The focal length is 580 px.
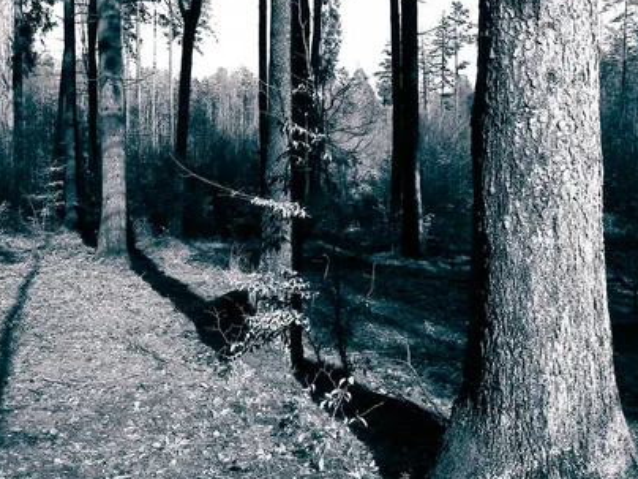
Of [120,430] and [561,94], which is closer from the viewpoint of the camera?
[561,94]

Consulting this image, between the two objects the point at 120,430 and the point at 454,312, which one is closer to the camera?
the point at 120,430

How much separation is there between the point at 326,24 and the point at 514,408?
24548mm

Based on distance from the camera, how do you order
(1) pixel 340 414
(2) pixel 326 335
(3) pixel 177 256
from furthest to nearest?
(3) pixel 177 256
(2) pixel 326 335
(1) pixel 340 414

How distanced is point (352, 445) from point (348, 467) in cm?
29

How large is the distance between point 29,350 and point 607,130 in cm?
2684

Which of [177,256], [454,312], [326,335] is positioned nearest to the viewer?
[326,335]

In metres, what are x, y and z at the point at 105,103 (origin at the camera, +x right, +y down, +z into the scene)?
(-3.98, -2.52, 10.35)

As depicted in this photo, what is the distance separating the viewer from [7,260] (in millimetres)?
11153

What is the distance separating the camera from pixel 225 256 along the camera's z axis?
480 inches

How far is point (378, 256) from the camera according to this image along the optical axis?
12.9m

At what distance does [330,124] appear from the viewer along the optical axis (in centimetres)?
477

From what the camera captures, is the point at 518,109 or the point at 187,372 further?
the point at 187,372

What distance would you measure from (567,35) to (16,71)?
63.2 feet

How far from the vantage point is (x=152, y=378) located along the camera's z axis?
18.1 ft

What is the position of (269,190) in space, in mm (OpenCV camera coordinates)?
(-464, -454, 5314)

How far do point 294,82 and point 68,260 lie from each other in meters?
7.47

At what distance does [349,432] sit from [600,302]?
2.16 m

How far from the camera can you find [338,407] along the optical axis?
451cm

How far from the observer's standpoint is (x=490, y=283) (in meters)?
3.02

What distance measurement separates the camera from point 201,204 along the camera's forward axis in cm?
1796

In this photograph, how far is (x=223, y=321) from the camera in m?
6.97

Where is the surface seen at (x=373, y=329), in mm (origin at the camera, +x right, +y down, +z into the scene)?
(656, 1104, 7331)
